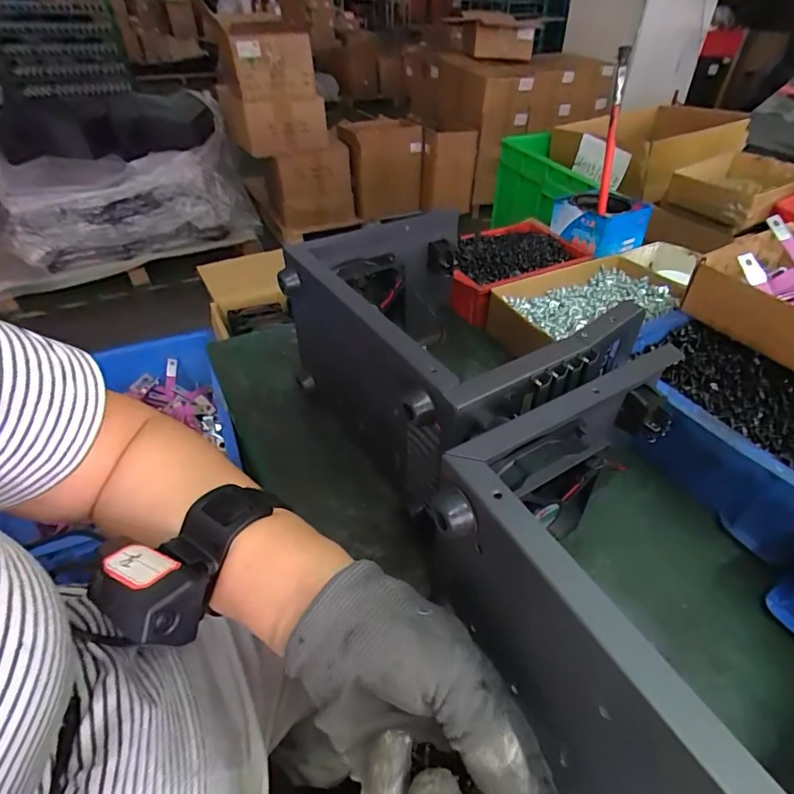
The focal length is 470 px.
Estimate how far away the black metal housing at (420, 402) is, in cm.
40.0
